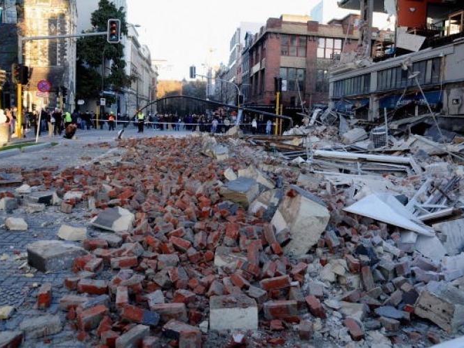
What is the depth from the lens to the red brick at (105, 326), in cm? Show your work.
Edges: (108, 315), (100, 336)
Physical size across the view ≈ 17.5 cm
Apparent size = sqrt((108 - 100)^2 + (336 - 315)^2) = 22 px
Focal length ≈ 440 px
Distance from the camera = focal length * physical size / apparent size = 440 * 17.5 / 22 = 350.0 cm
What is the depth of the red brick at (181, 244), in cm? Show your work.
Edges: (169, 238), (190, 247)
Physical size across the view ≈ 25.9 cm
Apparent size = sqrt((190 - 169)^2 + (247 - 238)^2) = 23 px
Distance from the camera = focal length * physical size / apparent size = 440 * 25.9 / 23 = 495.5 cm
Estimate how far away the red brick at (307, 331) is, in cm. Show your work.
Edges: (306, 319), (306, 339)
Physical size across the view ≈ 16.8 cm
Apparent size = 339 - 319 = 20 px
Distance from the camera = focal length * physical size / apparent size = 440 * 16.8 / 20 = 369.6 cm
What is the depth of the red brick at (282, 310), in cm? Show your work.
Edges: (263, 310), (298, 309)
Physical size across the view ≈ 31.0 cm
Apparent size = sqrt((298 - 263)^2 + (310 - 309)^2) = 35 px
Distance from the camera = focal length * physical size / apparent size = 440 * 31.0 / 35 = 389.7 cm
